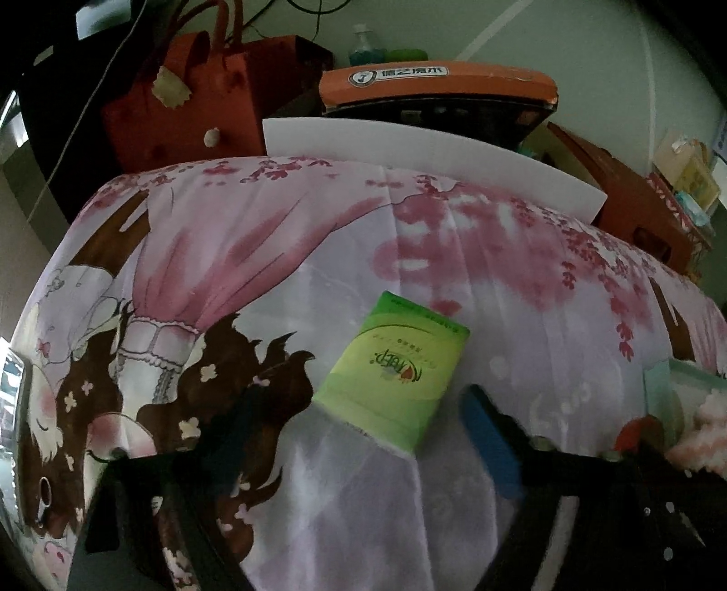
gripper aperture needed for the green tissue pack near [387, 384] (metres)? 0.04 metres
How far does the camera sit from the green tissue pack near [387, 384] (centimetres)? 11 centimetres
